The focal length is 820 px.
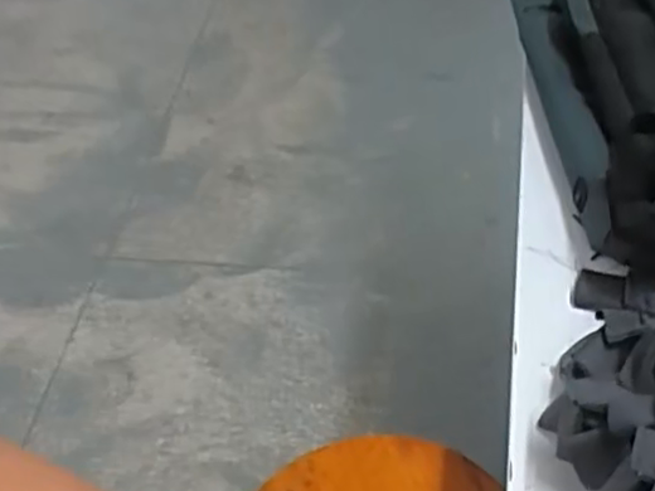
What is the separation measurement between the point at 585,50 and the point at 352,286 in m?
1.20

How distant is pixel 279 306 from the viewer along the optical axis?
188.8cm

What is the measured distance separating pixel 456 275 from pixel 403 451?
3.963 feet

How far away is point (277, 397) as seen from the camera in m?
1.67

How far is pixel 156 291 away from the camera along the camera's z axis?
200.0 centimetres

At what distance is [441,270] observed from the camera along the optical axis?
194.3cm

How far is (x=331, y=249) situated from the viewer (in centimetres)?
208.9

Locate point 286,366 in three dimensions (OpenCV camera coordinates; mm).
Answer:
(-84, 258, 1717)

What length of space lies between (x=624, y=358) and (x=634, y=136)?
0.703 ft

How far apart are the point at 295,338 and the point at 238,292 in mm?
236

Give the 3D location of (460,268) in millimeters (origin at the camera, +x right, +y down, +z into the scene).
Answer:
(320, 59, 1950)

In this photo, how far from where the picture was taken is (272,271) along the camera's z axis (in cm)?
197.5

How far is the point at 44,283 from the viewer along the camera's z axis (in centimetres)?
212.7

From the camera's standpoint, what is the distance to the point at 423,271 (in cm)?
194.0

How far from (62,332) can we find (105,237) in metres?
0.28

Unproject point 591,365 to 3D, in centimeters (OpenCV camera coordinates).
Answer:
(18.8, 8.5, 56.0)

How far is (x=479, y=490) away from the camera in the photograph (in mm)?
727

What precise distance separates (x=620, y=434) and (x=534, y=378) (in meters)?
0.13
